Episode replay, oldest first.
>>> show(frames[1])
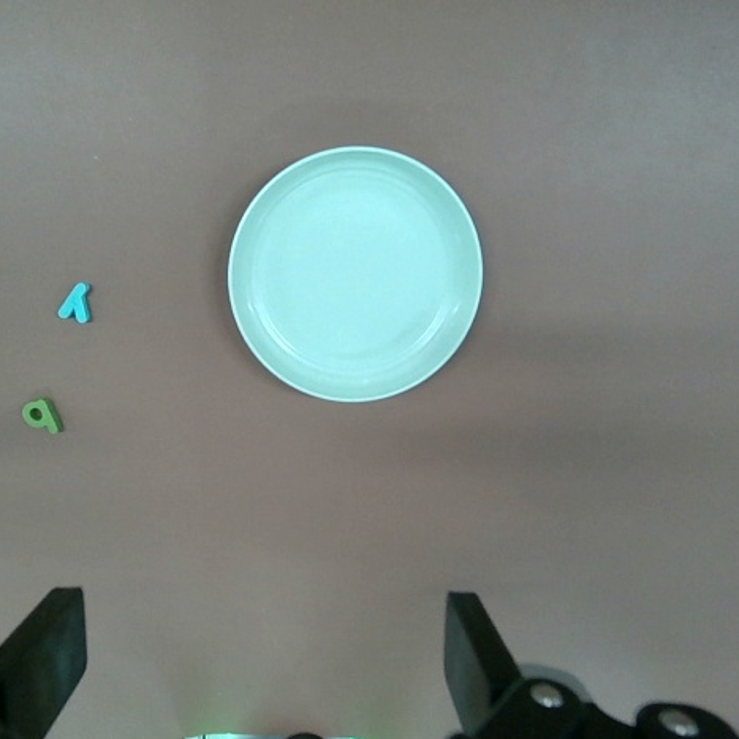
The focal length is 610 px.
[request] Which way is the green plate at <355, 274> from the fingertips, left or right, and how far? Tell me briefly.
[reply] For the green plate at <355, 274>: 50 millimeters right.
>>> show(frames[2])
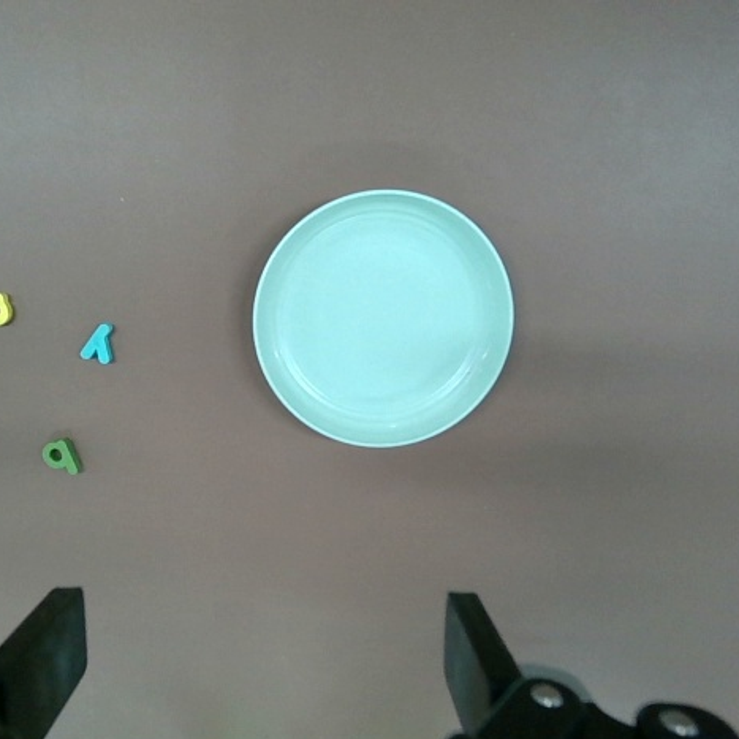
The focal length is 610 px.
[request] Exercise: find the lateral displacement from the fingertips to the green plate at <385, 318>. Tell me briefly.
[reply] Around 73 millimeters right.
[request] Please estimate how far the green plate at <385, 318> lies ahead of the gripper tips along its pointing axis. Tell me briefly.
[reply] That'd be 333 millimeters.
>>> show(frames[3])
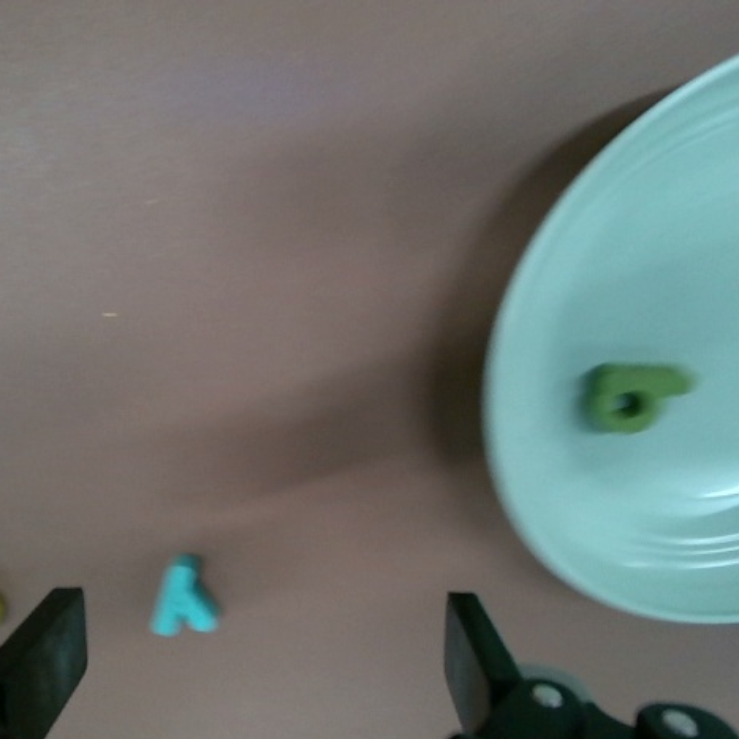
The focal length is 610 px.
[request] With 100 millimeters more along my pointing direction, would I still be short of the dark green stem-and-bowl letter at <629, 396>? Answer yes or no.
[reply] no
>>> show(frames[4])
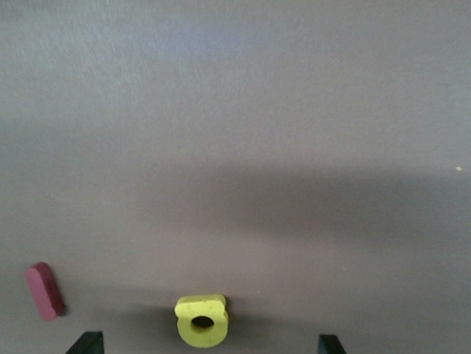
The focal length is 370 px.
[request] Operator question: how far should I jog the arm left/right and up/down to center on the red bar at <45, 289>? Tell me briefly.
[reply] 82 millimeters left and 19 millimeters up, then it's aligned.
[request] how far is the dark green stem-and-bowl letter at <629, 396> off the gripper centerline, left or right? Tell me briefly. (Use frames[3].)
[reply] 123 millimeters right.
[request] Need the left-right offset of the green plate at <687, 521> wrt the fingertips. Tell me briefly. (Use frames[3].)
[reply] 157 millimeters right or so.
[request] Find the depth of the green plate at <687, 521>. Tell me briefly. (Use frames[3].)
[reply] Around 234 millimeters.
